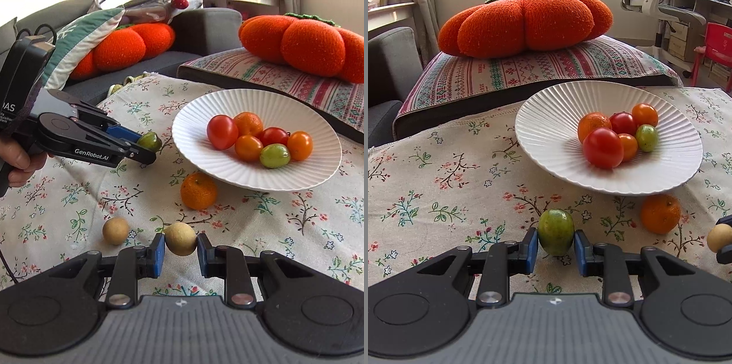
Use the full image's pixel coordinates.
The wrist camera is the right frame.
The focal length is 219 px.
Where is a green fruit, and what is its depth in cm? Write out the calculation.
Position in the image: (556, 231)
Edge pixels: (556, 209), (556, 256)
Size in pixels = 256 - 209 = 47 px
Physical size: about 3.4 cm
Depth = focal length * physical size / size in pixels = 219 * 3.4 / 47 = 15.8 cm
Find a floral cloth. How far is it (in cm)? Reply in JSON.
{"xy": [424, 188], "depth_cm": 21.9}
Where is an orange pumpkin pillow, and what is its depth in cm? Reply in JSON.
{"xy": [527, 22], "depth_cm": 27.3}
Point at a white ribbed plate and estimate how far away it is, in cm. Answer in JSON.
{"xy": [550, 124], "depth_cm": 25.0}
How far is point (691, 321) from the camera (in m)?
0.042
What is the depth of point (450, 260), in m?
0.084
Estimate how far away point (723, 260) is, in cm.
12.6
